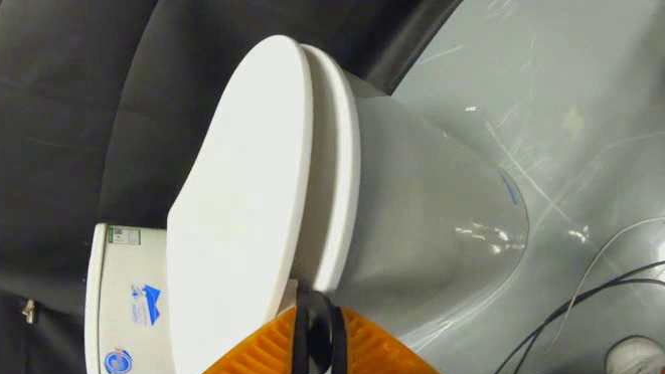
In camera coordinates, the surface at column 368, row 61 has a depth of 83.4 centimeters.
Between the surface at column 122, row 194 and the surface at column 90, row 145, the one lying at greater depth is the surface at column 122, row 194.
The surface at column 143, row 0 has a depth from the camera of 45.7 centimeters.
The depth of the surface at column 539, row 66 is 47.2 centimeters.
